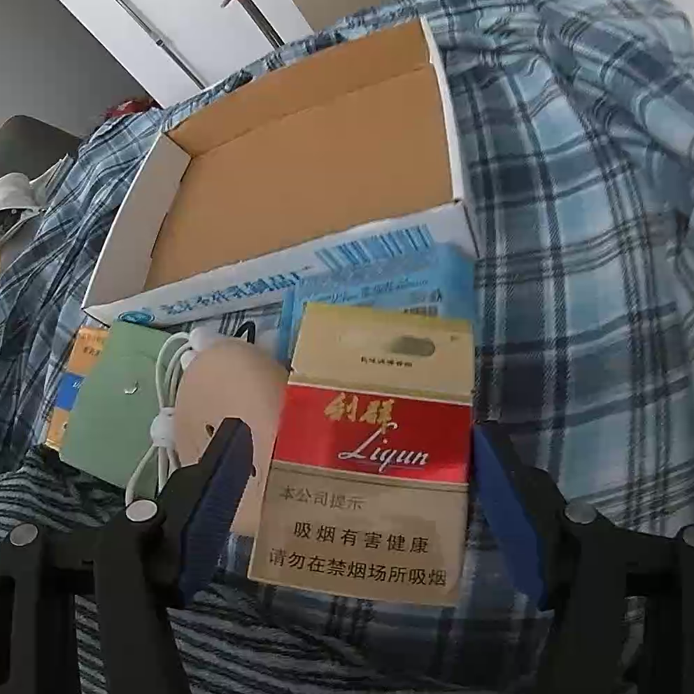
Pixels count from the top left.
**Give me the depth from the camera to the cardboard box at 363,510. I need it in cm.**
Its depth is about 10.1 centimetres.

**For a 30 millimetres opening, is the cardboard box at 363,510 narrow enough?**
no

